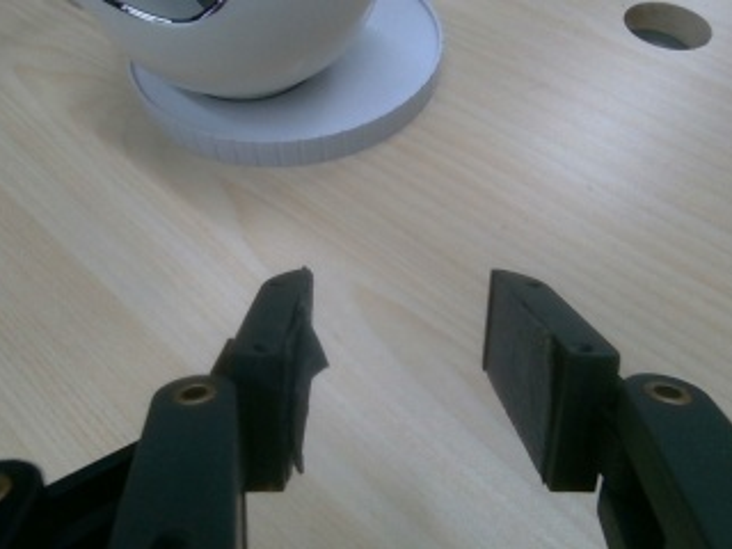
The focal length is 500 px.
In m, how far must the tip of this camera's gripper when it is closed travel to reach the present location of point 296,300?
0.029

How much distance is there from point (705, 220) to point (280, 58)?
18.8 cm

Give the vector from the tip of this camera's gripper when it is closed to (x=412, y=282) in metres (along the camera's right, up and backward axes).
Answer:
(0.012, 0.003, -0.083)

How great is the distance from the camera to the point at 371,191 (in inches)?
8.72

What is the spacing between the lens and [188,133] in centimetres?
22.7

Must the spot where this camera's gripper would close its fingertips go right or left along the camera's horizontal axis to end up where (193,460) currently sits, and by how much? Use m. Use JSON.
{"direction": "left", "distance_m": 0.026}

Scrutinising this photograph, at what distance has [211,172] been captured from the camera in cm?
22.8

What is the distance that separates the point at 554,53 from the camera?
0.911 ft

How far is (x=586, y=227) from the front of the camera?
0.209 meters

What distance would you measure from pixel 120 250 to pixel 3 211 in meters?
0.063

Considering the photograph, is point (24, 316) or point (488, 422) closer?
point (488, 422)

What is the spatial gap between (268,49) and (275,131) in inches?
1.60

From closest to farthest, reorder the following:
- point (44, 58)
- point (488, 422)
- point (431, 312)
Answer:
1. point (488, 422)
2. point (431, 312)
3. point (44, 58)

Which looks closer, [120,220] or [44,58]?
[120,220]

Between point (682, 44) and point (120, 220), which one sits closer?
point (120, 220)

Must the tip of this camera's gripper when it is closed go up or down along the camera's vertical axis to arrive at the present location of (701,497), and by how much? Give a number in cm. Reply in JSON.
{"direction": "down", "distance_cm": 1.6}

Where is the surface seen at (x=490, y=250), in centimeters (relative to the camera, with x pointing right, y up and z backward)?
(5.0, 1.0, -20.3)

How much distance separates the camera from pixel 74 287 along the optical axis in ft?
0.643

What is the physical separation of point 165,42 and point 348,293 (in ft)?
0.382

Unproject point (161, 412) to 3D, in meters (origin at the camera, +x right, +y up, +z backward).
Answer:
(-0.026, -0.018, -0.064)

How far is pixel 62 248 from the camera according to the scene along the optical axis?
8.12 inches

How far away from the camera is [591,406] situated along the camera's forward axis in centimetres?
7.4

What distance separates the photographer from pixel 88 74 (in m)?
0.269

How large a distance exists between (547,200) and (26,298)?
0.220m

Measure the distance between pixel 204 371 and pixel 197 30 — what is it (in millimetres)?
123

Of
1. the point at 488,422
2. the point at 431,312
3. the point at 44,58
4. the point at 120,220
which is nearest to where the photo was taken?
the point at 488,422

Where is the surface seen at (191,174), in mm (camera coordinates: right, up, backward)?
(-81, 46, -228)
